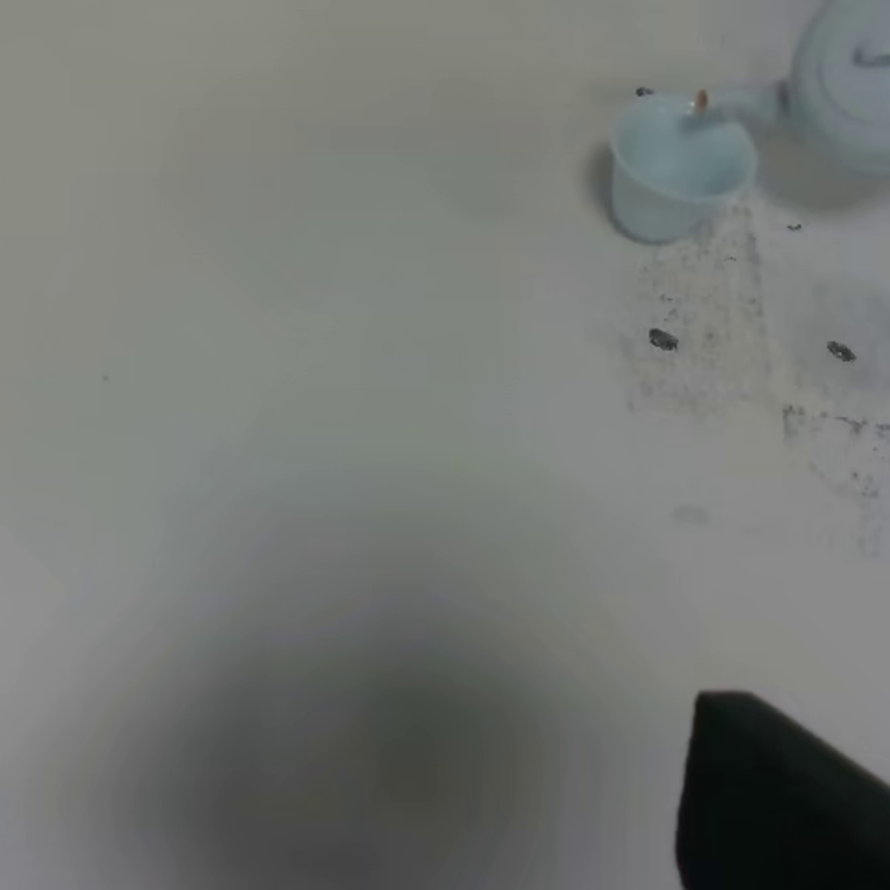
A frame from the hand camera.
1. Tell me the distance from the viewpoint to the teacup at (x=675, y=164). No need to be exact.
Roughly 48cm.
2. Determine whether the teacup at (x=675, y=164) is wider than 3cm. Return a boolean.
True
